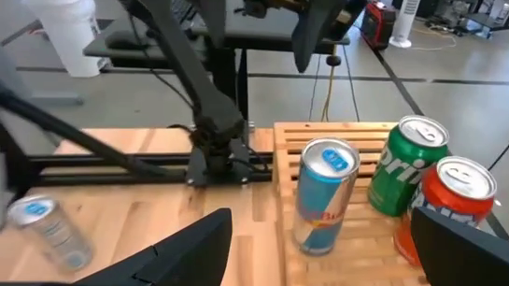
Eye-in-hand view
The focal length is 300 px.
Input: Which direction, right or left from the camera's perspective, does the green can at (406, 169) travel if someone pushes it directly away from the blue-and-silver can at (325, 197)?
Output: right
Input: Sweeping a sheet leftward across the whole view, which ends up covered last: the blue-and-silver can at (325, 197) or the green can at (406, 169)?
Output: the blue-and-silver can
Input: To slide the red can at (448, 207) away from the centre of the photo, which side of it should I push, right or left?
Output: left
